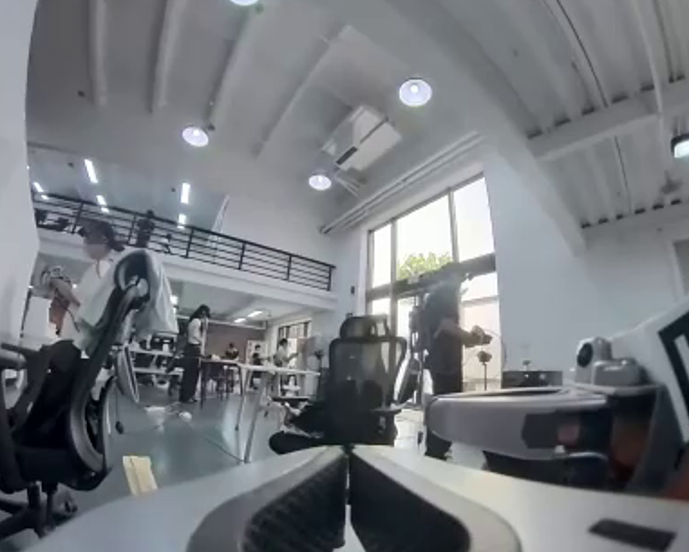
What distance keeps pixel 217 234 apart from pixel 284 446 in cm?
546.6

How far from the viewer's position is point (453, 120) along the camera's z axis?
175.35 inches

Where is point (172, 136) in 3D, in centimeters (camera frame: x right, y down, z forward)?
(-380.7, -322.4, 527.9)

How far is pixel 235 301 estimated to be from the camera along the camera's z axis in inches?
236.59

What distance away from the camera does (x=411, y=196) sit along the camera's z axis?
546.5 centimetres

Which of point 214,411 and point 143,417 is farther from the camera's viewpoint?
point 214,411

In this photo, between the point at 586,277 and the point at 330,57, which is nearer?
the point at 586,277

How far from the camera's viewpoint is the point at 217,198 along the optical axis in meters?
6.34

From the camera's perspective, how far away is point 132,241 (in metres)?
4.69

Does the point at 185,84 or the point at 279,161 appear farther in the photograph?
the point at 279,161

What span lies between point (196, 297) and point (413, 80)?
5883mm

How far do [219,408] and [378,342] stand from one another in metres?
3.19

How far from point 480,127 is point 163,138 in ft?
21.13

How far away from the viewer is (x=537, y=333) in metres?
3.07

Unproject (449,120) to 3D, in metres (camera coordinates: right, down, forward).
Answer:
(1.885, -2.858, 4.525)

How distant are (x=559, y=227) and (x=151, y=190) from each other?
25.039 ft

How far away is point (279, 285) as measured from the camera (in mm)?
6013

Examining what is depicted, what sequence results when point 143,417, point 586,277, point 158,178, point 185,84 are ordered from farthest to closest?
point 158,178 > point 185,84 > point 586,277 > point 143,417

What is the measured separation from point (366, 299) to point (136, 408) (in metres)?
4.61

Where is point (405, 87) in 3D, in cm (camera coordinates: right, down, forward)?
(92.4, -287.1, 373.4)

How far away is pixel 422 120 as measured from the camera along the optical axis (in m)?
4.80

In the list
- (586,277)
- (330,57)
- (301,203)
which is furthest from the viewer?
(301,203)

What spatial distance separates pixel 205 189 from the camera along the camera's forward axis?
5.82m
